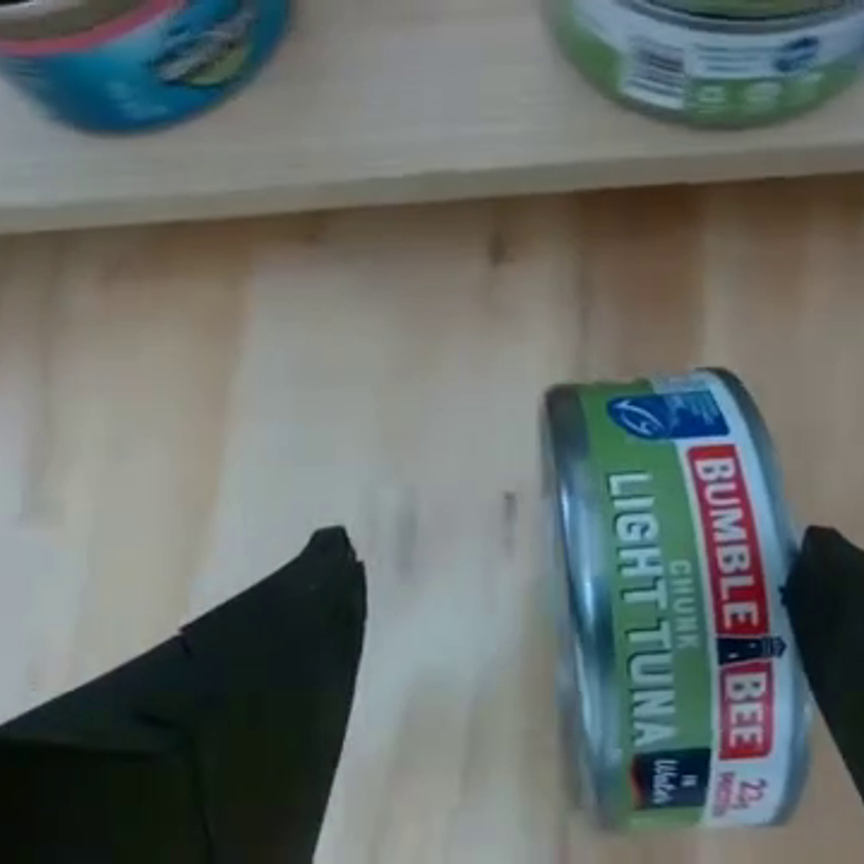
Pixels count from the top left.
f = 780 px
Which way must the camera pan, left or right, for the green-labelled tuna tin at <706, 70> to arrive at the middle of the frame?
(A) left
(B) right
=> B
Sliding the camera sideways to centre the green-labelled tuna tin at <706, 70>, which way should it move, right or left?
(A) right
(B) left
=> A
